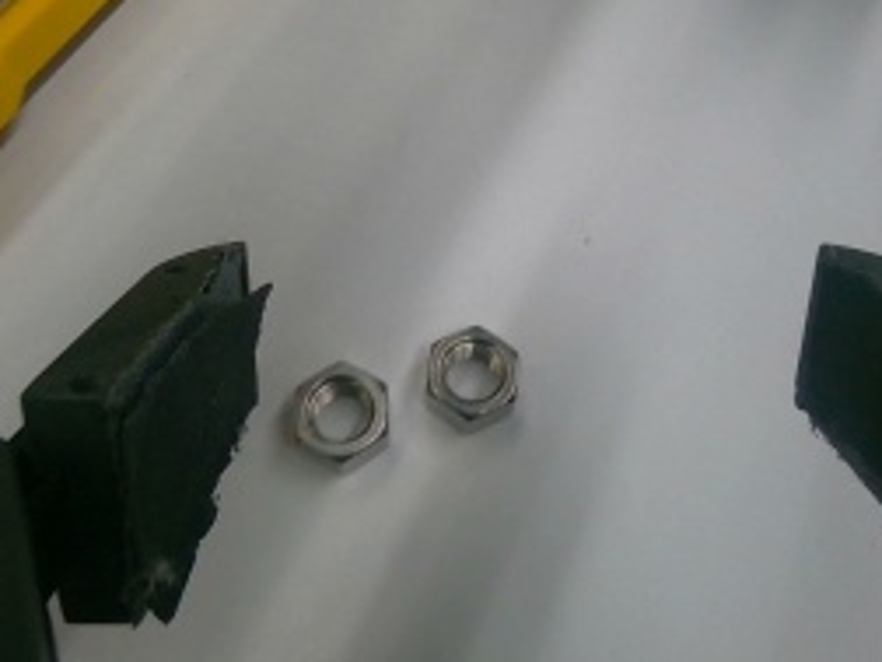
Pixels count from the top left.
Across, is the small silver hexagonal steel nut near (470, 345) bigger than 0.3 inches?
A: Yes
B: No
A

